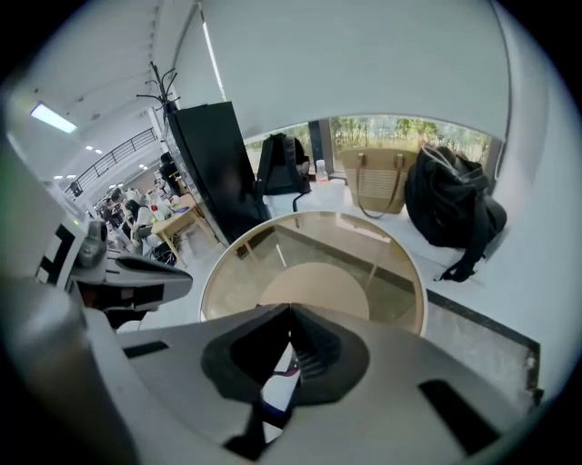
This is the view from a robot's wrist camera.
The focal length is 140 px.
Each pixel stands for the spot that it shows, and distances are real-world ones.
Euclidean distance point (350,131) to point (196,159) - 0.98 meters.
point (196,208) depth estimate - 1.07 meters.
distance from camera to point (328,130) - 0.70 meters.
